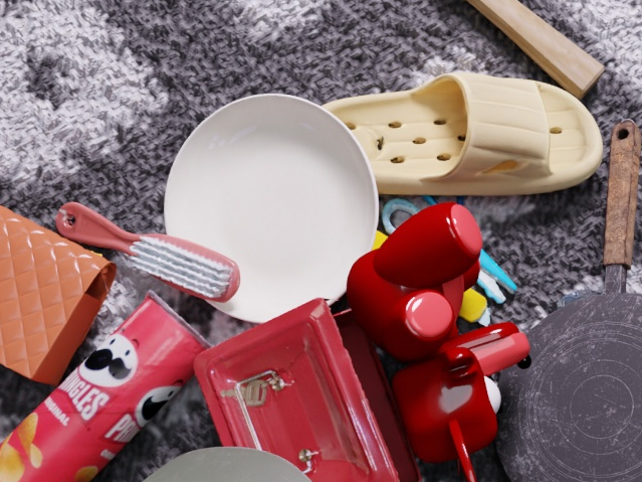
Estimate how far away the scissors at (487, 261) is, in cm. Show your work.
Edge pixels: (381, 208), (517, 286)
Actual size across the view ~ 13.5 cm
Apparent size = sqrt((517 - 381)**2 + (286 - 208)**2) = 157 px
Focal length ~ 920 px
Distance from the camera = focal length * actual size / apparent size = 920 * 13.5 / 157 = 79.1 cm
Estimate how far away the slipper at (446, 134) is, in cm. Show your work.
Edge pixels: (334, 115), (593, 117)
Actual size across the view ~ 21.7 cm
Apparent size = sqrt((593 - 334)**2 + (117 - 115)**2) = 259 px
Distance from the camera = focal length * actual size / apparent size = 920 * 21.7 / 259 = 77.1 cm
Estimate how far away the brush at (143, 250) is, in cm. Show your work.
Edge pixels: (56, 214), (238, 287)
Actual size across the view ~ 15.8 cm
Apparent size = sqrt((238 - 56)**2 + (287 - 214)**2) = 196 px
Distance from the camera = focal length * actual size / apparent size = 920 * 15.8 / 196 = 74.2 cm
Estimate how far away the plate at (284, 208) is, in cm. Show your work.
Edge pixels: (264, 94), (264, 322)
Actual size across the view ~ 18.5 cm
Apparent size = 322 - 94 = 228 px
Distance from the camera = focal length * actual size / apparent size = 920 * 18.5 / 228 = 74.6 cm
